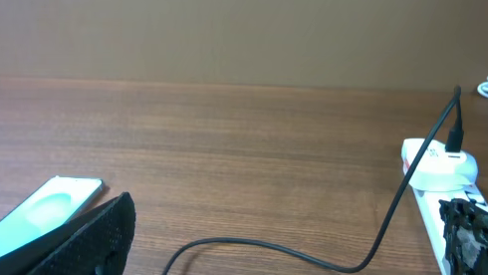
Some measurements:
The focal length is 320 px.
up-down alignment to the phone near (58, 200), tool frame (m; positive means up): -0.18
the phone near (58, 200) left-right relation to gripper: left
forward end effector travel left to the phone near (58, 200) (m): 0.19
